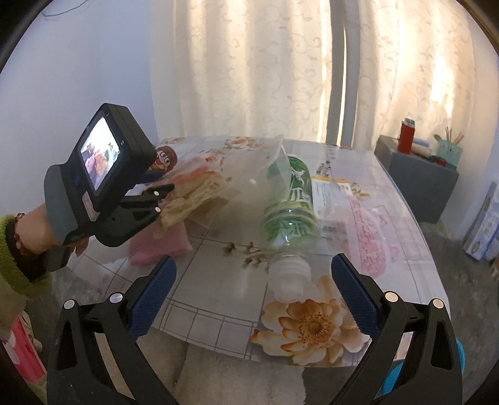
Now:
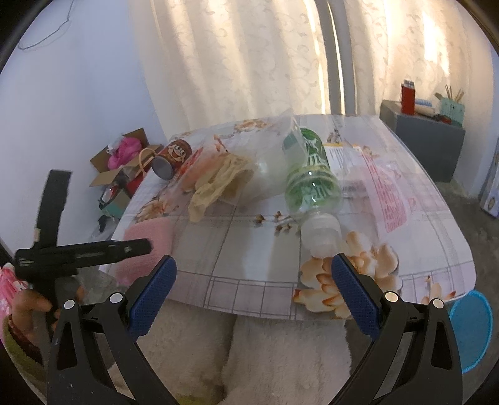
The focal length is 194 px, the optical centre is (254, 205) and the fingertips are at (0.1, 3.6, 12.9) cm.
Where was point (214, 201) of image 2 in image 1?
[178, 221]
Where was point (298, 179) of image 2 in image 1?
[276, 215]
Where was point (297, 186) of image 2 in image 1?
[274, 220]
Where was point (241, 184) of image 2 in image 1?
[216, 207]
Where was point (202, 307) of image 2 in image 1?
[158, 328]
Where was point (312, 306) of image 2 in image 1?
[269, 349]
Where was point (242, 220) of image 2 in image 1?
[212, 245]
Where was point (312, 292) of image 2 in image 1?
[272, 334]
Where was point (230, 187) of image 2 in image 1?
[199, 210]
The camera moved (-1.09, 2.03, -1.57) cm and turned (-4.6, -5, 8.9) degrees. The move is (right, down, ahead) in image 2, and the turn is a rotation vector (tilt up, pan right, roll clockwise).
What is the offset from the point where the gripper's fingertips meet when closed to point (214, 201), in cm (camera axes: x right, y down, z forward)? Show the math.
Match in image 1: (178, 221)
Lens distortion: too large to triangulate
Depth by eye: about 24.6 cm
Right of the camera = (x - centre x) * depth / focal length = (214 - 254) * 24.6 / 194 = -5.1 cm
Down from the camera = (y - centre y) * depth / focal length = (201 - 205) * 24.6 / 194 = -0.5 cm
Offset = (right, down, depth) - fingertips = (-5.1, -0.5, 24.6) - (0.1, 3.6, 12.9) = (-5.2, -4.1, 11.7) cm
Would closing now pinch that exact spot? no
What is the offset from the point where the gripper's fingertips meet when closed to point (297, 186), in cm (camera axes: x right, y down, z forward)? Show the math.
Match in image 1: (274, 220)
Lens distortion: too large to triangulate
Depth by eye: about 25.5 cm
Right of the camera = (x - centre x) * depth / focal length = (297 - 254) * 25.5 / 194 = 5.7 cm
Down from the camera = (y - centre y) * depth / focal length = (186 - 205) * 25.5 / 194 = -2.5 cm
Offset = (right, down, depth) - fingertips = (5.7, -2.5, 25.5) - (0.1, 3.6, 12.9) = (5.6, -6.1, 12.6) cm
Would closing now pinch that exact spot? no
